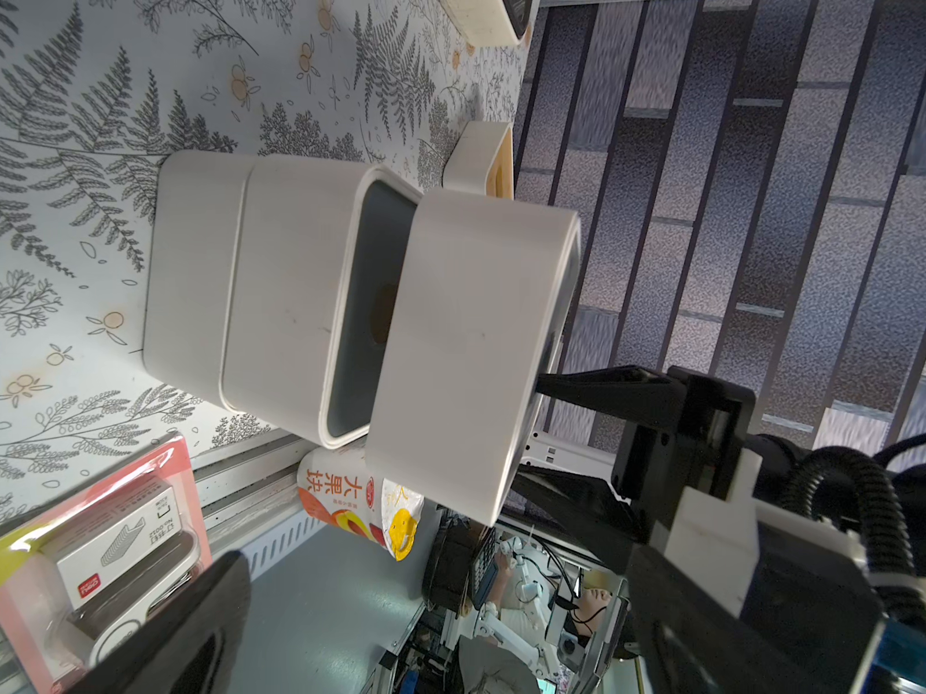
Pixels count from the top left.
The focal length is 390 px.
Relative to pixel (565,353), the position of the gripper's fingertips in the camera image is lower.
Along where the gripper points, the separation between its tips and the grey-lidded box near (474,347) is 6.8 cm.
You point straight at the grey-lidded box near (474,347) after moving 1.5 cm right and 2.1 cm up.
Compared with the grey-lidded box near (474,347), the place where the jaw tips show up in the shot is lower.
